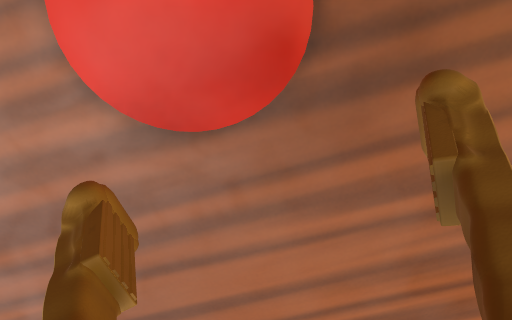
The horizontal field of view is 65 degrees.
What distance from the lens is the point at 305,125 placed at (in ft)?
0.560

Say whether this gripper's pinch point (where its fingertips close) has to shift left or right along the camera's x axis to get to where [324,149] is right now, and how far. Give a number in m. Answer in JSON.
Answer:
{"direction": "right", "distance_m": 0.028}

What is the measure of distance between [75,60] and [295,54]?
78mm

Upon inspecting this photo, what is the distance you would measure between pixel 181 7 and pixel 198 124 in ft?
0.146

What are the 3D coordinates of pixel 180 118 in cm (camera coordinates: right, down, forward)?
(-2.9, -1.6, 15.4)

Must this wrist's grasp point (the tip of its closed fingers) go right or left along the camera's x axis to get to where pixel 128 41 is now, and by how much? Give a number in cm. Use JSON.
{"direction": "left", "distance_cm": 4.5}

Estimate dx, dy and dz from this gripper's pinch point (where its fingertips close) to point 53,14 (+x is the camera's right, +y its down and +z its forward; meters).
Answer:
(-0.070, -0.050, -0.001)

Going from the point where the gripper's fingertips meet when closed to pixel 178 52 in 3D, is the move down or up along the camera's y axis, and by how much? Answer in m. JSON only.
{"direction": "up", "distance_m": 0.038}

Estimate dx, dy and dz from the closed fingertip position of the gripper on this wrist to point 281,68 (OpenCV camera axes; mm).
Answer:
(7, -34, 9)

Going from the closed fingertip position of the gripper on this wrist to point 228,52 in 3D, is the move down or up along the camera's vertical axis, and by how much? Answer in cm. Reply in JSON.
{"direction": "up", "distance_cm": 3.8}

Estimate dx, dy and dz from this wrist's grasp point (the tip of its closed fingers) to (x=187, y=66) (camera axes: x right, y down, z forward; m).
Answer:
(-0.026, -0.034, 0.004)

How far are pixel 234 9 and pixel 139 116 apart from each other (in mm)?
55

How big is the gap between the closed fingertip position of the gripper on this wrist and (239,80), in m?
0.032

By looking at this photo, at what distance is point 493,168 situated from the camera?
8.5 centimetres

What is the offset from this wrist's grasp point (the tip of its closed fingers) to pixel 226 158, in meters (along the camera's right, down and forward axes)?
(-0.015, -0.002, 0.043)

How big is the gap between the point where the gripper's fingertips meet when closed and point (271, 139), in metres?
0.040

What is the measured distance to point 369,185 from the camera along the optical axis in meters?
0.188

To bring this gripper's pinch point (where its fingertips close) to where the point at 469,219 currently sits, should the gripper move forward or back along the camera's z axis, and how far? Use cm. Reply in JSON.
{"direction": "back", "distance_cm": 5.4}

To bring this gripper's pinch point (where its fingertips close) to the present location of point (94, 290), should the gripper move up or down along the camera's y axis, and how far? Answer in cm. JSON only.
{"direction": "down", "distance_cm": 3.2}

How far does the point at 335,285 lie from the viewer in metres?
0.223
